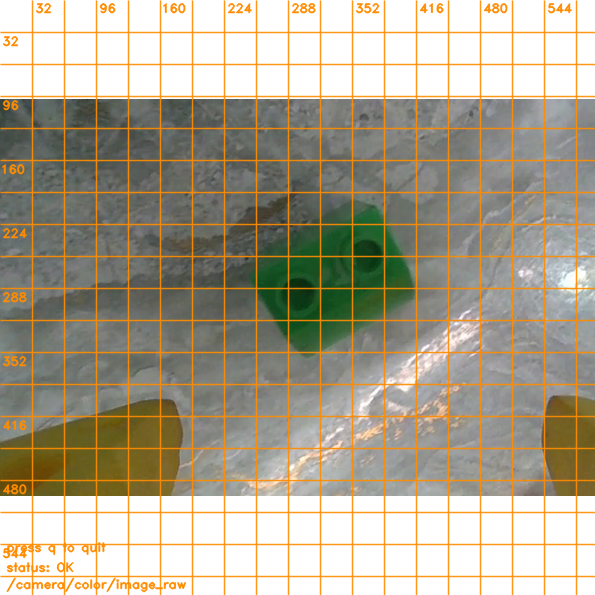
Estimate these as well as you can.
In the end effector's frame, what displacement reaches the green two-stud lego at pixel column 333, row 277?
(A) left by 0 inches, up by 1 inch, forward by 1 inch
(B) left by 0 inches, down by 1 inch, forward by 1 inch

(A)

